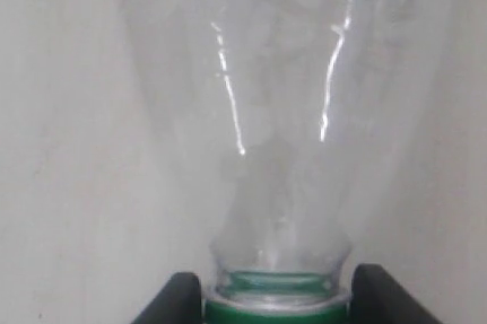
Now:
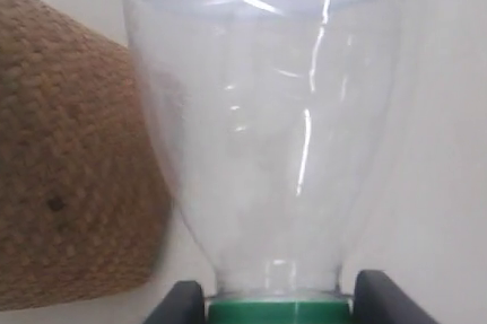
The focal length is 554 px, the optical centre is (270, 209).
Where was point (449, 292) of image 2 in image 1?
[276, 216]
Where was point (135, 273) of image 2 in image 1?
out of view
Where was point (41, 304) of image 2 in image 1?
out of view
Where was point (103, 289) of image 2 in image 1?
out of view
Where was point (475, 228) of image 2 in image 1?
[318, 89]
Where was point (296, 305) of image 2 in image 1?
moved
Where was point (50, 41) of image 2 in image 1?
out of view
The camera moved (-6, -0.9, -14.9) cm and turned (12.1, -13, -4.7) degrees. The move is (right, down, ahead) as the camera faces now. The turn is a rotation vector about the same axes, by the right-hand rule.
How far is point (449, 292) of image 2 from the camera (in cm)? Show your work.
Match in image 1: (276, 216)
Lens distortion: small
Without the rotation = (276, 216) rotated by (-12.1, 13, 4.7) degrees = (401, 343)
Shift in y = 343 - 292 = 51 px
Pixels from centre = 343 - 209 = 134 px
Depth = (focal length * move down - pixels from centre * move ahead) / shift = (554 * (-0.9) - 134 * (-14.9)) / 51 = (-498.6 - (-1996.6)) / 51 = 1498 / 51 = 29.4 cm
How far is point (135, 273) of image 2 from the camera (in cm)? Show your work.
Match in image 1: out of view, so can't triangulate
Depth by eye: about 37.9 cm
